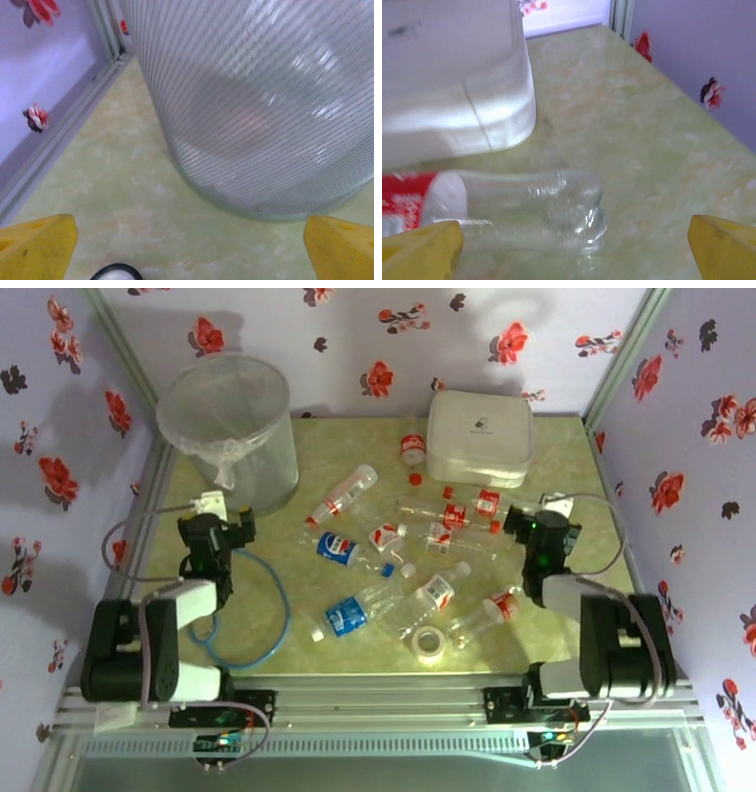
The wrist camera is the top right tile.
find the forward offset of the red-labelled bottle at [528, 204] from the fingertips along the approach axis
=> 8.9 cm
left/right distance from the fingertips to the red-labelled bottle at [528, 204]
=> left 3.9 cm
